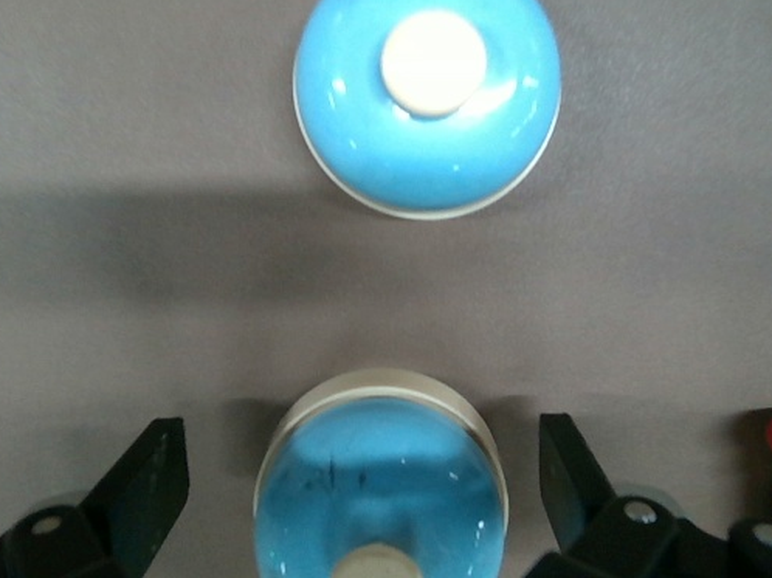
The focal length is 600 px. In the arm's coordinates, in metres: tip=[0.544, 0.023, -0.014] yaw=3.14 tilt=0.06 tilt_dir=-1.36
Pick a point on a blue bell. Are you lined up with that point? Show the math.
Blue bell: at (380, 476)
Where the gripper would land: (362, 426)
Offset right in the picture ≈ 0.007 m
Offset up in the picture ≈ 0.008 m, ignoring height (the point only appears below the landing spot because of the viewpoint)
Picture right, in the arm's axes = (cos(yaw), sin(yaw)) = (cos(3.14), sin(3.14)) = (-1.000, 0.002)
Picture up, in the arm's axes = (-sin(yaw), cos(yaw)) = (-0.002, -1.000)
Move = offset right × picture right + offset up × picture up = 0.007 × (-1.000, 0.002) + 0.008 × (-0.002, -1.000) = (-0.007, -0.008) m
New position = tip + move = (0.544, 0.023) + (-0.007, -0.008) = (0.537, 0.015) m
Length of the move = √((-0.007)² + (-0.008)²) = 0.011 m
Lined up (within 0.02 m)? 0.011 < 0.02, so yes
